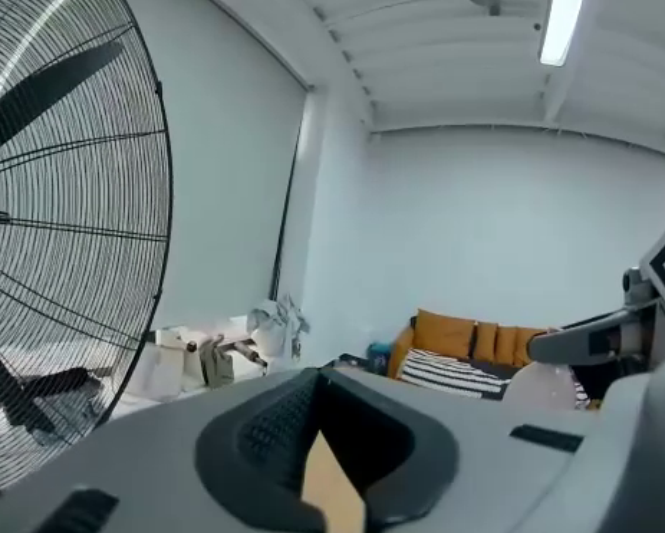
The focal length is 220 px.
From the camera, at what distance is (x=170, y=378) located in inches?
27.08

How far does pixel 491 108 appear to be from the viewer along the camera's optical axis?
1.639 m

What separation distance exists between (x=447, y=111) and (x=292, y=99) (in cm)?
160.3

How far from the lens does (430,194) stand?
6.802 ft

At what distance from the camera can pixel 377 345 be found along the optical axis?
212.0 cm

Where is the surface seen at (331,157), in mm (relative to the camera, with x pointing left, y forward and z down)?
(2, 1631, -876)

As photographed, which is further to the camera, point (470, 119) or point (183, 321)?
point (470, 119)

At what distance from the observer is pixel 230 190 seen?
3.732 ft

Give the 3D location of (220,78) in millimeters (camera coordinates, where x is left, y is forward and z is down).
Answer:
(610, 895, -1071)

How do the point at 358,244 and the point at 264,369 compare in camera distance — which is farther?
the point at 358,244

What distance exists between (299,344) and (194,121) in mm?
1499

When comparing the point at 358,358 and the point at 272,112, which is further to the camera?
the point at 358,358

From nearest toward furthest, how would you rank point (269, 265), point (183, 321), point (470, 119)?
1. point (183, 321)
2. point (269, 265)
3. point (470, 119)

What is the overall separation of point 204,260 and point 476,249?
7.242ft

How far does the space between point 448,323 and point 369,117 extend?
2293mm

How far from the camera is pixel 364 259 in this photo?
2.325 metres

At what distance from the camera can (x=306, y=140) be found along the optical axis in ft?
5.143

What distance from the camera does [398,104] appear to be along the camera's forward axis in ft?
6.561

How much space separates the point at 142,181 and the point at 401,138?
2.586 meters

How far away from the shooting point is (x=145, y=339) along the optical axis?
11.57 inches

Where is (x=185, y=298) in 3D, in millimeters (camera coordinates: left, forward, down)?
(752, 972, 167)

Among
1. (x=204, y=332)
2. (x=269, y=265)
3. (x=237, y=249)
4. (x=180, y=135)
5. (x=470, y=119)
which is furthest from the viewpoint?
(x=470, y=119)

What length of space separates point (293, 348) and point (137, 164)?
1.312 m
